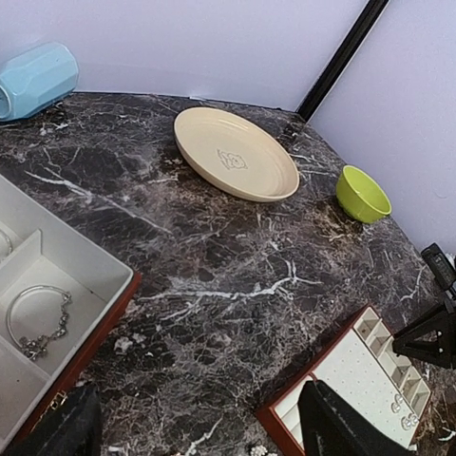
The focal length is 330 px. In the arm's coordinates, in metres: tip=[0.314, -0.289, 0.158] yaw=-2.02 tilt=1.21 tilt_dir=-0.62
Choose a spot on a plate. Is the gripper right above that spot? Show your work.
Plate: at (226, 147)
Going straight down, the gripper lands at: (118, 441)
Error right in the picture ≈ 0.105 m
Error up in the picture ≈ 0.396 m
Picture right, in the arm's axes = (cos(yaw), sin(yaw)) = (cos(-2.02), sin(-2.02)) = (-0.434, -0.901)
Picture up, in the arm's axes = (-sin(yaw), cos(yaw)) = (0.901, -0.434)
Move = error right × picture right + error up × picture up = 0.105 × (-0.434, -0.901) + 0.396 × (0.901, -0.434) = (0.311, -0.266) m
Goal = tip + move = (0.314, -0.289) + (0.311, -0.266) = (0.625, -0.555) m
Distance to move = √(0.311² + (-0.266)²) = 0.409 m
Lined up (within 0.02 m)? 0.409 ≥ 0.02, so no
